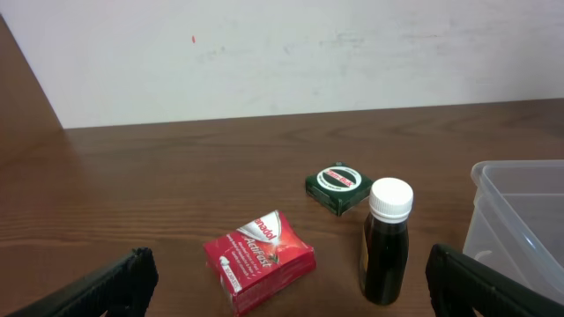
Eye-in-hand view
**To place the container at (514,243) at the white ribbed cap at (390,192), which direction across the image would it travel, left or right?**
left

**Determine whether the gripper lies to the right or left of the green box at (337,186) in image coordinates.**
left

**Straight-line from the fingertips, is the red box at (259,256) further than 0.27 metres away? Write 1 for yes and 0 for no.**
0

**Moving the gripper 0.037 metres ahead, are its fingertips carried past the container at (514,243)? Write 1 for yes and 0 for no.**
0

